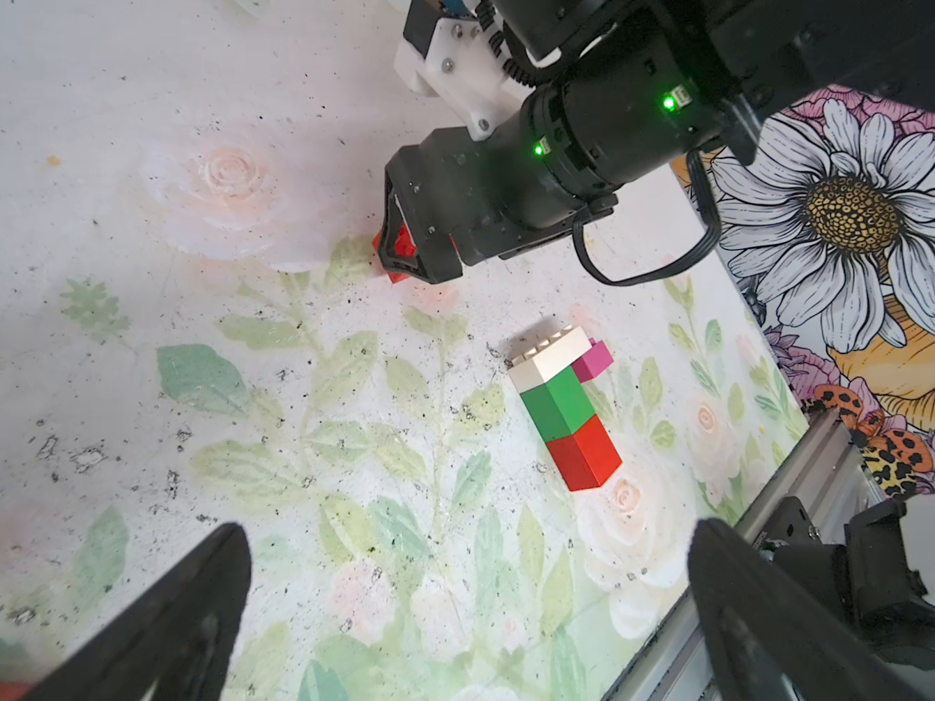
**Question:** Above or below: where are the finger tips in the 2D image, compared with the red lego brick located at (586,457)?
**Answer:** In the 2D image, the finger tips are below the red lego brick located at (586,457).

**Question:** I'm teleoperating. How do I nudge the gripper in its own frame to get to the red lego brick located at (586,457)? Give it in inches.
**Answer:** In the gripper's frame, the offset from the fingertips to the red lego brick located at (586,457) is 3.1 inches right, 6.5 inches down and 7.2 inches forward.

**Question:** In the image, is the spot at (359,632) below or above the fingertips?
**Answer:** In the image, the spot at (359,632) is below the fingertips.

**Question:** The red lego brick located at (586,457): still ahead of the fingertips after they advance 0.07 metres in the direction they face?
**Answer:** yes

